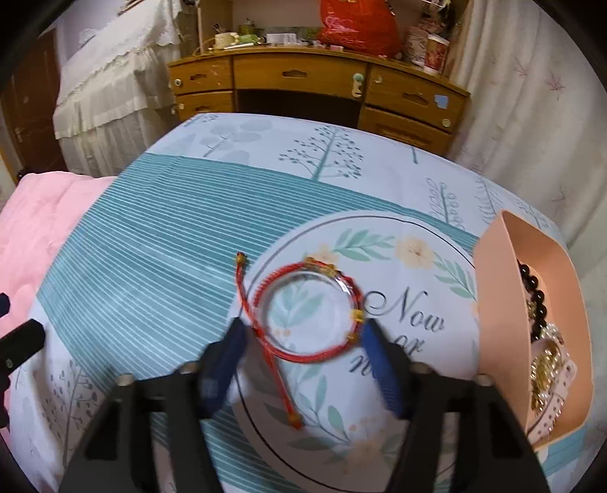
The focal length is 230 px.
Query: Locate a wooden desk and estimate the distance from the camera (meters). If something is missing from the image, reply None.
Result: (314,87), 0.634 metres
